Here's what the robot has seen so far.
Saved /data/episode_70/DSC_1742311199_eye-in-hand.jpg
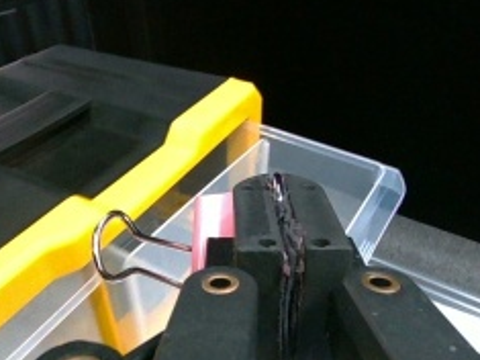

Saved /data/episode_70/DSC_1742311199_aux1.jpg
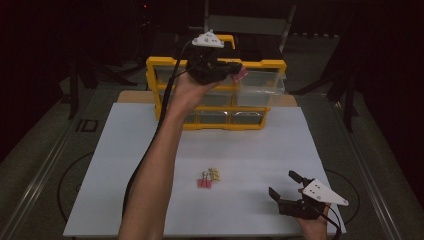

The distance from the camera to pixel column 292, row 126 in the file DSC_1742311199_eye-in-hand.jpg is 144.7 centimeters.
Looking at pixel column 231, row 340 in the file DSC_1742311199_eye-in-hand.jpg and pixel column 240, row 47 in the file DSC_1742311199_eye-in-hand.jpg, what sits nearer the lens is pixel column 231, row 340 in the file DSC_1742311199_eye-in-hand.jpg.
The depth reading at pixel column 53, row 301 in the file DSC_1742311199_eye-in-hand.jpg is 15.8 centimeters.
